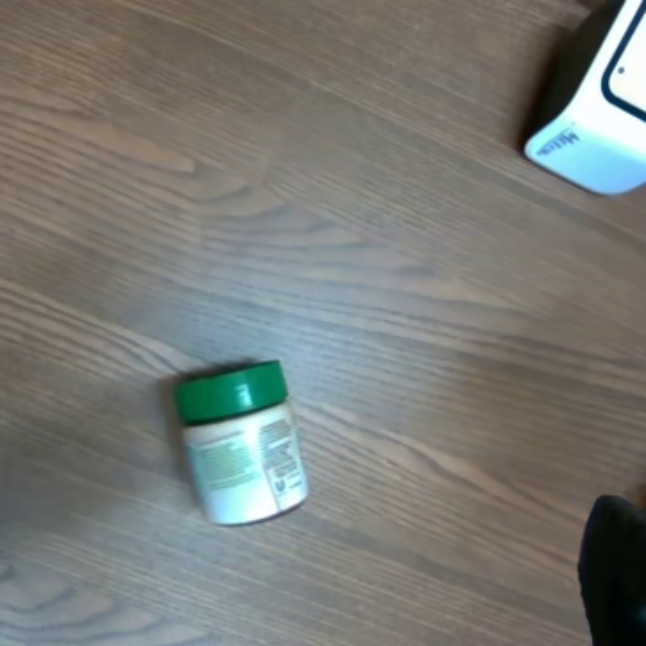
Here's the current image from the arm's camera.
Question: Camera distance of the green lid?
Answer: 12.9 inches

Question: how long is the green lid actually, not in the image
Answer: 2.6 inches

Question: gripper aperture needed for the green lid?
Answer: 0.9 inches

